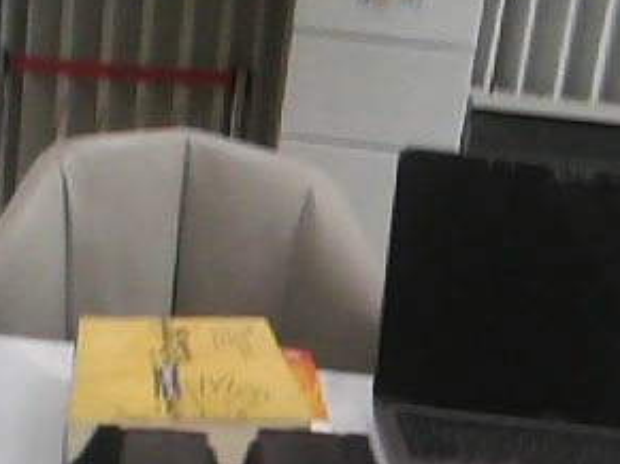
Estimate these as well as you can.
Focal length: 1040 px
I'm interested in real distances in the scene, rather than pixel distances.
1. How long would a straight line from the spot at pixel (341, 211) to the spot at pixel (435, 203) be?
The vector from the spot at pixel (341, 211) to the spot at pixel (435, 203) has a length of 34.9 cm.
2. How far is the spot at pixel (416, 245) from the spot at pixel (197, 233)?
Going straight from the spot at pixel (416, 245) to the spot at pixel (197, 233) covers 40.8 cm.
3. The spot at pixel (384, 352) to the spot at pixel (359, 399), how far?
Straight-line distance, the spot at pixel (384, 352) to the spot at pixel (359, 399): 5.0 cm.
